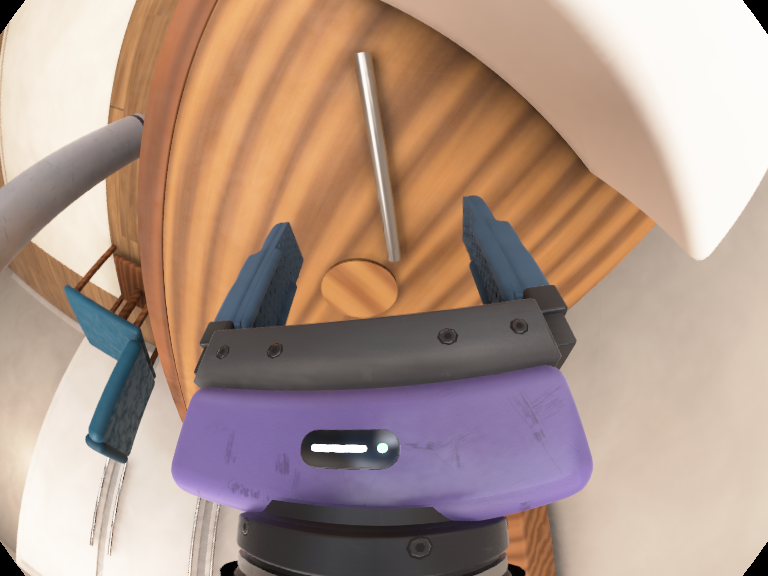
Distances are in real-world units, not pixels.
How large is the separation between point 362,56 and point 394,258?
21.2 centimetres

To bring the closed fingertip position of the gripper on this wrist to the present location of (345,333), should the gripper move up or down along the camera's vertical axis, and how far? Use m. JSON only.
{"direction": "down", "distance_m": 0.044}

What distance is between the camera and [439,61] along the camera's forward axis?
0.182 metres

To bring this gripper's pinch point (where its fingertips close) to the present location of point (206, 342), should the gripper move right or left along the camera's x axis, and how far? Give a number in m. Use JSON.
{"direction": "left", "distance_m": 0.059}

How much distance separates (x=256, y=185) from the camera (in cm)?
26.1

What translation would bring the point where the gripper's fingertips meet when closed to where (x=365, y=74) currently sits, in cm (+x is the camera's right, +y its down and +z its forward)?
(-1.1, -14.3, 3.0)

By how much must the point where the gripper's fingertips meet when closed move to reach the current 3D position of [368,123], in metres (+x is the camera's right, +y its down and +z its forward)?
(-0.010, -0.110, 0.062)

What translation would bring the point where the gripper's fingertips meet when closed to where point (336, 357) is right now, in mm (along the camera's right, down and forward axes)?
(-7, 49, -87)

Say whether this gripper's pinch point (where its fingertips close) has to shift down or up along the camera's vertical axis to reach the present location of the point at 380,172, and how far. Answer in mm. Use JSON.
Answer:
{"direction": "up", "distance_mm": 75}

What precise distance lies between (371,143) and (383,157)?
0.017 meters

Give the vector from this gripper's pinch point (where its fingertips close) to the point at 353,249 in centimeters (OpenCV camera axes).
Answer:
(-3.2, -1.2, 17.1)

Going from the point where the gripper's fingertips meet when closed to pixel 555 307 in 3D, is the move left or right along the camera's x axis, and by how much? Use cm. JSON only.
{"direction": "right", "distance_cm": 5.5}

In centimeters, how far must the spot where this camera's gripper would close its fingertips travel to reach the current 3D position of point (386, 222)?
13.5

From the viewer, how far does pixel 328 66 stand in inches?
7.27

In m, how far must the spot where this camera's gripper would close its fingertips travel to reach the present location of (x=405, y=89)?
0.154

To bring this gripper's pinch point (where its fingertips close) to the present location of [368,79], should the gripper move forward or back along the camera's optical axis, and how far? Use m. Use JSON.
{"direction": "forward", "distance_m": 0.034}

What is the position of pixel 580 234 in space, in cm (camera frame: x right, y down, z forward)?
(26.1, -7.1, 30.0)

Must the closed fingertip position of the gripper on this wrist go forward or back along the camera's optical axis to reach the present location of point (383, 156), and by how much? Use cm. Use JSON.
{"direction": "forward", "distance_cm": 8.3}

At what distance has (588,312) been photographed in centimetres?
68.4
